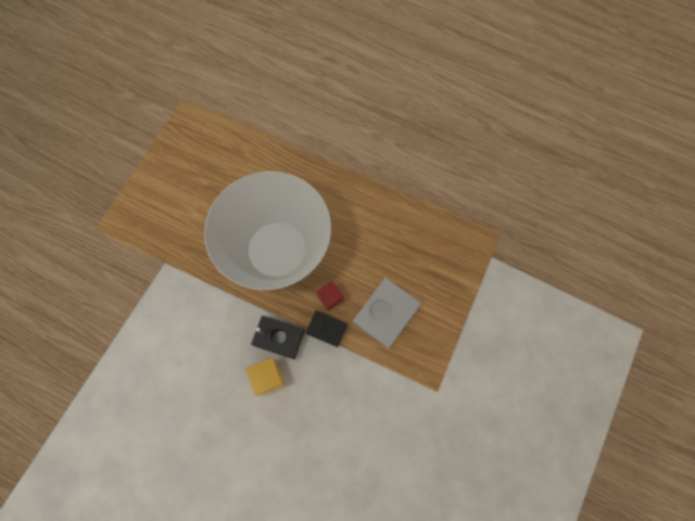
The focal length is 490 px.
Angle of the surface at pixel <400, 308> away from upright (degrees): 90
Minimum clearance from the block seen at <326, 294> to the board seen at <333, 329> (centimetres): 0.9
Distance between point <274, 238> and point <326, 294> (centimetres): 15.4
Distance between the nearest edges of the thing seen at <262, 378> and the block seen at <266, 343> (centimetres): 1.0
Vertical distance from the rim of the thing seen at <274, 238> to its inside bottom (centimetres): 10.6
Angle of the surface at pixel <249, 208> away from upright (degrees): 26
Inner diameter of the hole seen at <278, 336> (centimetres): 2.6
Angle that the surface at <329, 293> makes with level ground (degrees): 0
